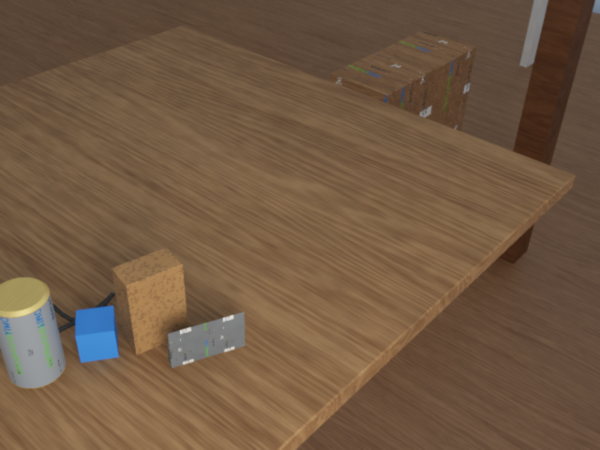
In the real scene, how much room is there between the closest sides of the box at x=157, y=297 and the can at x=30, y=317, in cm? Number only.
7.5
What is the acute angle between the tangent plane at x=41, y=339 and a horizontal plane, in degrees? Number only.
90
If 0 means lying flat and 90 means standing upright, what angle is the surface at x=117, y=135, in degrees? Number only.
0
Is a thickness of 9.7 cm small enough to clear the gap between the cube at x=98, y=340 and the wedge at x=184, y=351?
Nope
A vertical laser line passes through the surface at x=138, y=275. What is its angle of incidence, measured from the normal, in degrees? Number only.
1
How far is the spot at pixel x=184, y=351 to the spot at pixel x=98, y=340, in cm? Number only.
10.3
